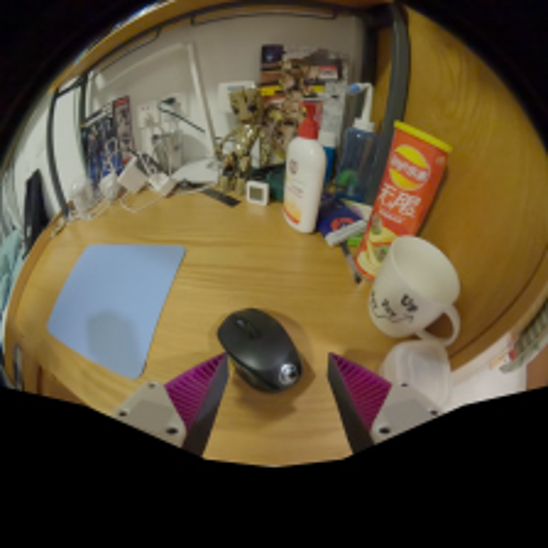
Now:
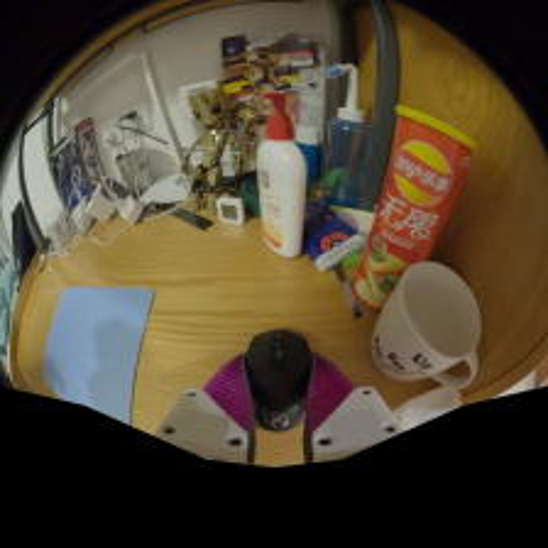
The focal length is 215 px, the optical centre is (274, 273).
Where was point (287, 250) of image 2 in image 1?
[304, 226]
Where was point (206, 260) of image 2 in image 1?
[234, 229]
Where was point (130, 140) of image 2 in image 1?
[166, 123]
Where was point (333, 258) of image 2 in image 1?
[341, 235]
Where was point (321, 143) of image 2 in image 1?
[337, 146]
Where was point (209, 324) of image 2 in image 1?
[234, 275]
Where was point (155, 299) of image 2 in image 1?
[186, 254]
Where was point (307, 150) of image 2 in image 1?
[326, 150]
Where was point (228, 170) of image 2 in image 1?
[255, 161]
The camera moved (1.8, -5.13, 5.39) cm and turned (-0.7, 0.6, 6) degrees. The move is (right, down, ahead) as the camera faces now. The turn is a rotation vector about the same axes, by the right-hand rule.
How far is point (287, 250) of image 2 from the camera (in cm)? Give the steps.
In image 1: (304, 226)
Lens distortion: small
With the camera's turn undone = (304, 226) rotated by (0.7, -0.6, -6) degrees = (297, 221)
Parallax in y = 221 - 250 = -29 px
Pixels from centre = 221 - 273 = -52 px
Depth = (focal length · move down - pixels from centre · move ahead) / parallax = (215 · (-5.13) - (-52) · 5.39) / (-29) = (-1102.95 - (-280.28)) / (-29) = -822.67 / (-29) = 28.4 cm
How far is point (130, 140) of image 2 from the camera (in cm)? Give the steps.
In image 1: (166, 123)
Lens distortion: too large to triangulate
Estimated depth ≈ 37.1 cm
